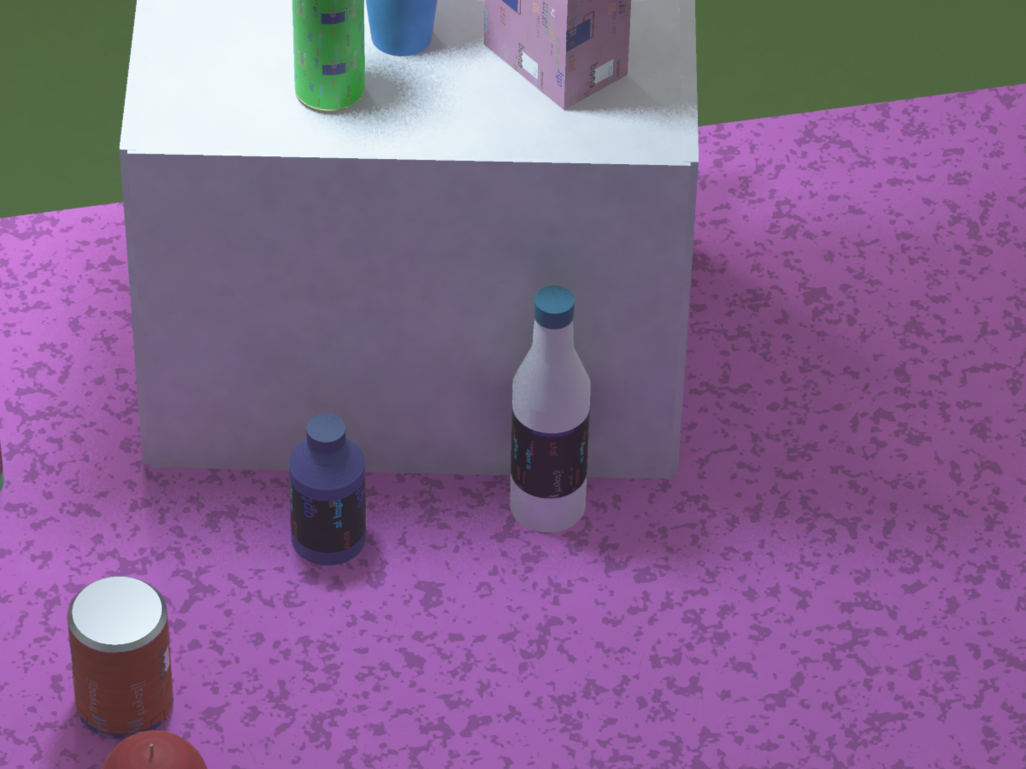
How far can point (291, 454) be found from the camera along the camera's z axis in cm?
318.7

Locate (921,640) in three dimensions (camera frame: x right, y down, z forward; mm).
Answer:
(315, 198, 3186)

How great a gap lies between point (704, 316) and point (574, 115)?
1.267 ft

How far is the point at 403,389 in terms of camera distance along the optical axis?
127.05 inches

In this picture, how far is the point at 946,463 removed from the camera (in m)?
3.314

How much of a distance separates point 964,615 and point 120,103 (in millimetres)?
1865

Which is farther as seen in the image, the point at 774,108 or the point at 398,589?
the point at 774,108

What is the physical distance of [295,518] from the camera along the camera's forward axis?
10.528 feet

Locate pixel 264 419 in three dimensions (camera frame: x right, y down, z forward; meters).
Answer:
(-0.196, 0.028, 3.255)

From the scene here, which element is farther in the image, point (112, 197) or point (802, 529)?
point (112, 197)

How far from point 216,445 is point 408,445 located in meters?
0.152

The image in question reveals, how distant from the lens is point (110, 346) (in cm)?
338.9

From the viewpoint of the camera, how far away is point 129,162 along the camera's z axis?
3.055 metres

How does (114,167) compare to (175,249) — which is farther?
(114,167)

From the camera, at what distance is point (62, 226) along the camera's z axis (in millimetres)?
3486

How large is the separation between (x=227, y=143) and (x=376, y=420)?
0.998 ft

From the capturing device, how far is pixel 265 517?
326.3cm
